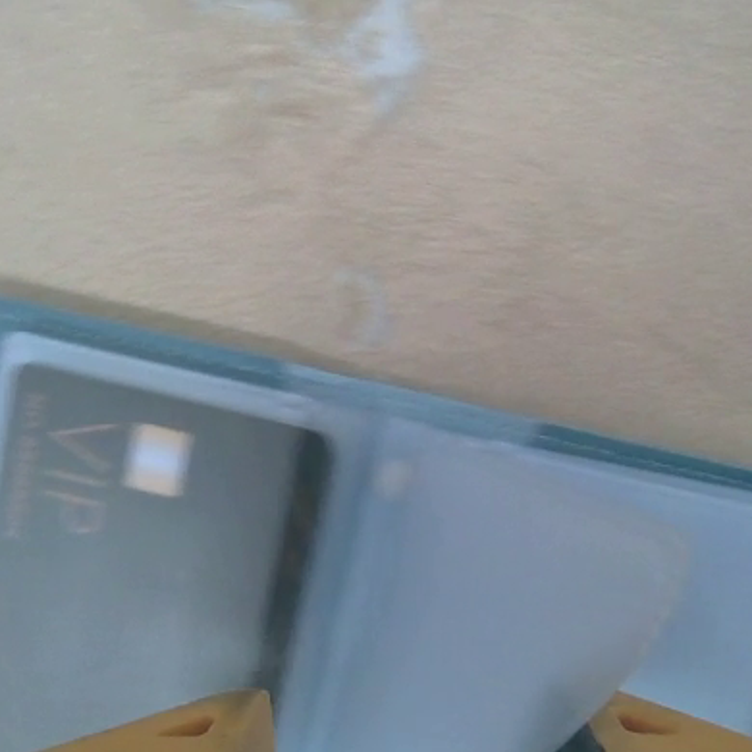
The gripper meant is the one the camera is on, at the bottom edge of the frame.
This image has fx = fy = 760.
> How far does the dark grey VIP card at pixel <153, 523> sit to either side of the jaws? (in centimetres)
I need to move sideways to line up with the dark grey VIP card at pixel <153, 523>, and the move is 4.5 cm left.
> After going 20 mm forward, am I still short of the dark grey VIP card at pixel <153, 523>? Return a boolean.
True
